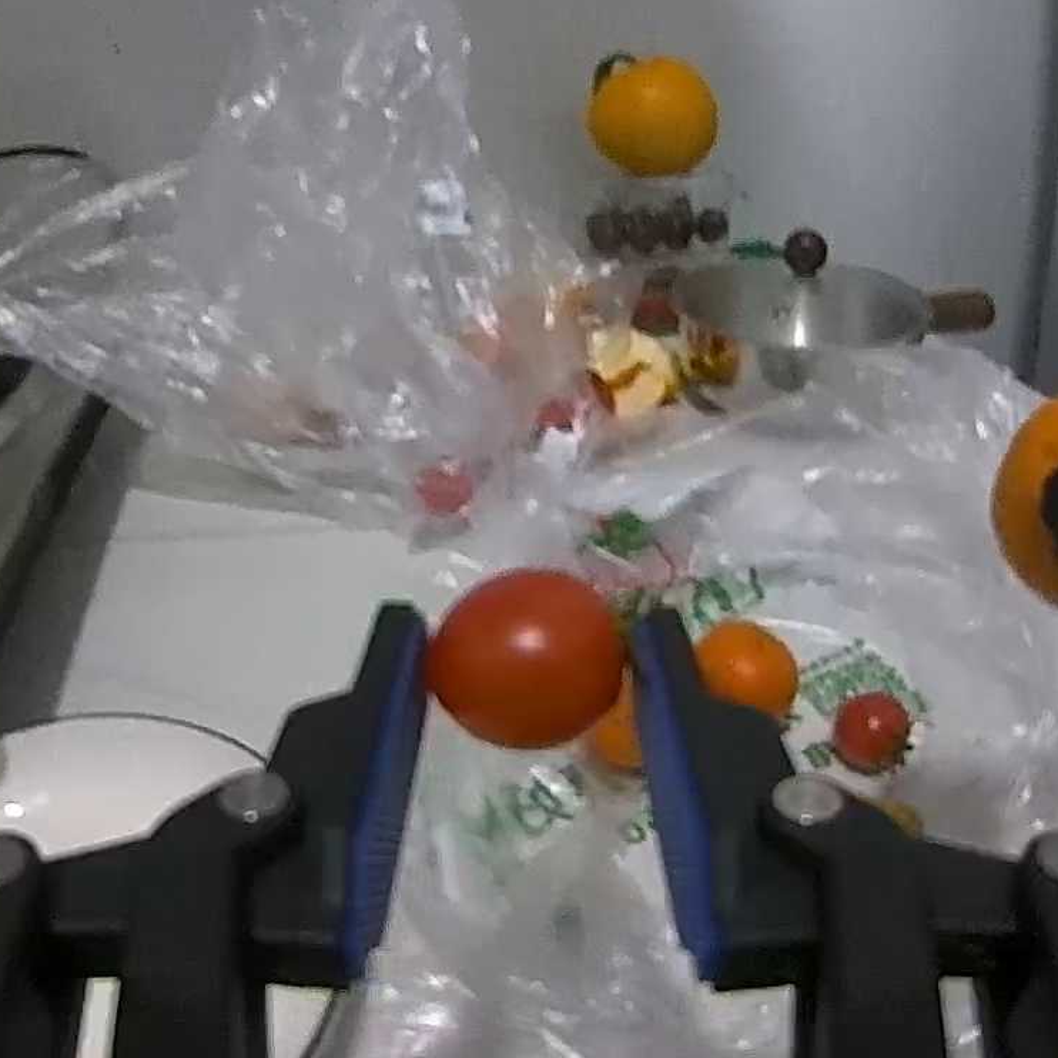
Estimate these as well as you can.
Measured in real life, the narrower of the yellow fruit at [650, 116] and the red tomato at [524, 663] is the red tomato.
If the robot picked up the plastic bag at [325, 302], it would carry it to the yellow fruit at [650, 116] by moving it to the right in the frame.
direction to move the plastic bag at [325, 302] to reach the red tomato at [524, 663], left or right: right
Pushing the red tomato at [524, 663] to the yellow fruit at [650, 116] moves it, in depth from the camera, farther
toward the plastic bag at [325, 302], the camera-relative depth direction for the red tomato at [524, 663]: farther
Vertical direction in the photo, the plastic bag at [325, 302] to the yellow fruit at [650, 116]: up.
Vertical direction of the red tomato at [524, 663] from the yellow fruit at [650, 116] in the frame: down
